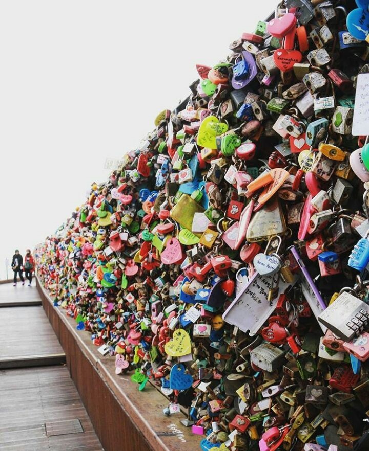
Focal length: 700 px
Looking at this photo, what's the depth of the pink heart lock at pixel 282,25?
Maybe 1.184 m.
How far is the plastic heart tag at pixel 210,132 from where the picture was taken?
1.472 m.
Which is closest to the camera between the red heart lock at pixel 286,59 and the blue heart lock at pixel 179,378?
Looks like the red heart lock.
